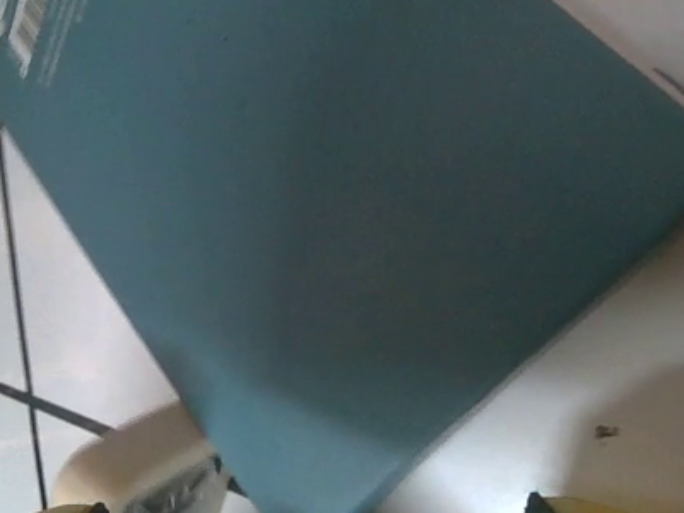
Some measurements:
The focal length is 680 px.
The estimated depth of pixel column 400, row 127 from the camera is 3.7 inches.
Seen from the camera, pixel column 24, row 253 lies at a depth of 7.0 inches.
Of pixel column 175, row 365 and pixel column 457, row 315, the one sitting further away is pixel column 175, row 365.
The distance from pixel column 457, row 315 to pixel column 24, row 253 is 5.3 inches.
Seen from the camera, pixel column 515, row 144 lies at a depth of 3.3 inches.
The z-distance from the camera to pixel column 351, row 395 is 4.1 inches.
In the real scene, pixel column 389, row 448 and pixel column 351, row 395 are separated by 0.4 inches, point to point.
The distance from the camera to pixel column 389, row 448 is 4.0 inches.
